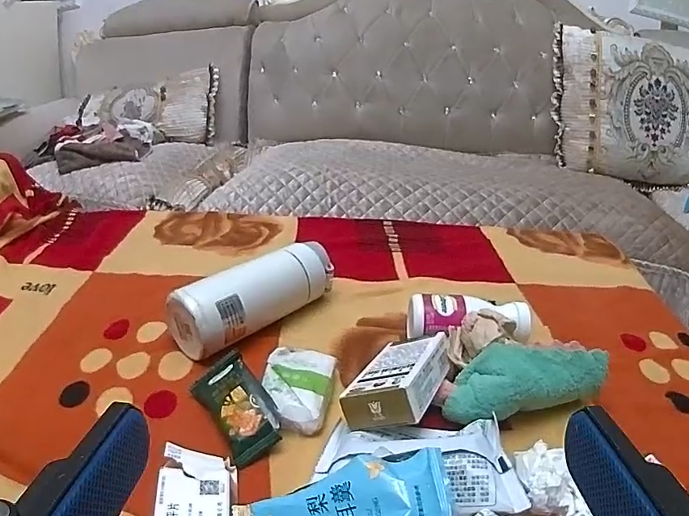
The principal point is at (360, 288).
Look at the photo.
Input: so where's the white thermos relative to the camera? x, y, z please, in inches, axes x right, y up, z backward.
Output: -3.7, -0.9, -16.7
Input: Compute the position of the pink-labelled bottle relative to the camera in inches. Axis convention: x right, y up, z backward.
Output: 3.7, -1.1, -16.7
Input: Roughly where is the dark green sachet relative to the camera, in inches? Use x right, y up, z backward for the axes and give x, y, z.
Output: -3.3, -3.7, -13.0
